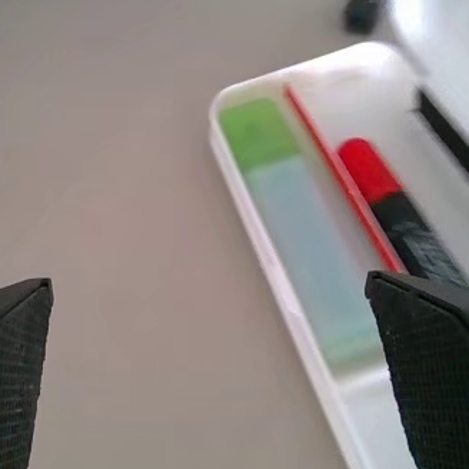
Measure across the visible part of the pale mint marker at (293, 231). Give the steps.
Real span ~ 2.3 cm
Edges: (273, 241), (329, 216)
Span in the image = sqrt((329 - 273)**2 + (241 - 216)**2) = 61 px
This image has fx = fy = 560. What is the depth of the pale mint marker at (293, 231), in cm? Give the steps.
Distance = focal length * real span / span in the image = 560 * 2.3 / 61 = 21.1 cm
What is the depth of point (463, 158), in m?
0.210
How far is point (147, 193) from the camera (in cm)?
24.8
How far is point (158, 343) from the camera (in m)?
0.212
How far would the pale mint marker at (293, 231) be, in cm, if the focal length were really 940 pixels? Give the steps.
Distance = focal length * real span / span in the image = 940 * 2.3 / 61 = 35.4 cm
